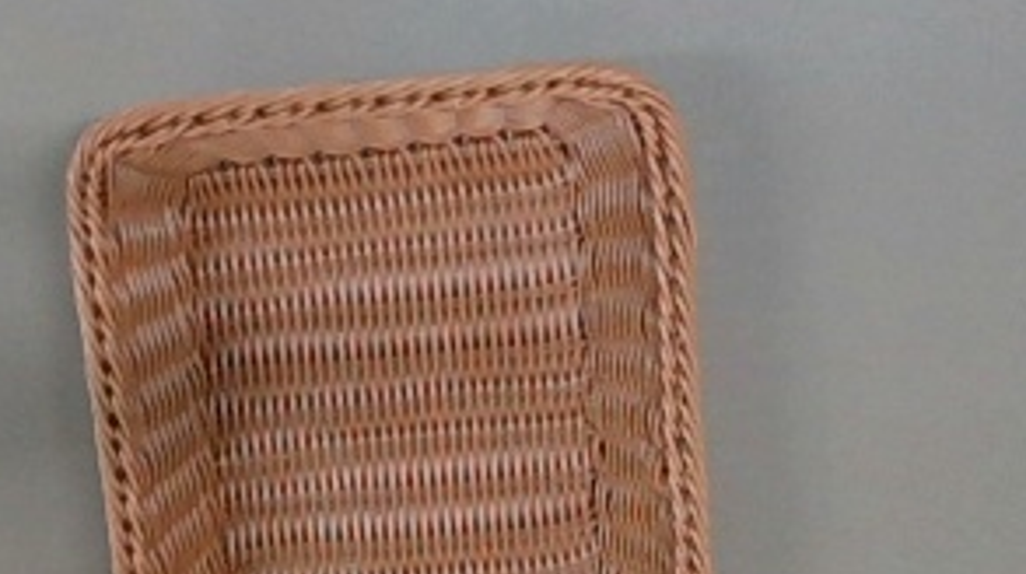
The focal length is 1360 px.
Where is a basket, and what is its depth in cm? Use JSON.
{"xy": [390, 341], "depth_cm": 59.6}
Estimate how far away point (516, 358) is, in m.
0.597
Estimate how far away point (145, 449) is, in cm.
56.0
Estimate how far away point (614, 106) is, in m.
0.534
